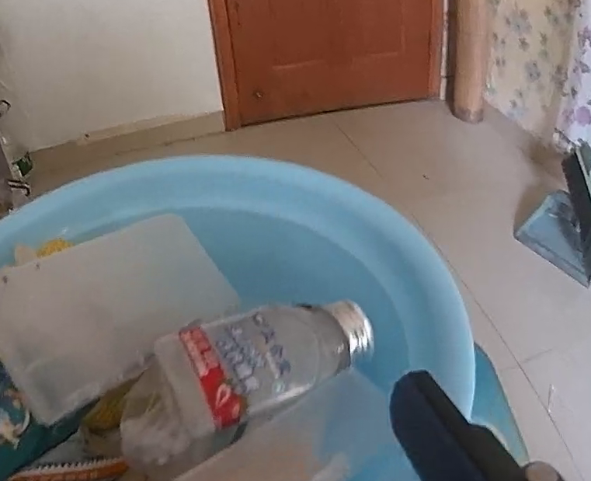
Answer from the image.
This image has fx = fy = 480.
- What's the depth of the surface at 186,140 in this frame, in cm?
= 158.2
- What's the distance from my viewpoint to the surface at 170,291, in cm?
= 20.9
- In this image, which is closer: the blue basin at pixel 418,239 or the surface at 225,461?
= surface at 225,461
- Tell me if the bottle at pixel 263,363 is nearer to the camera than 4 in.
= no
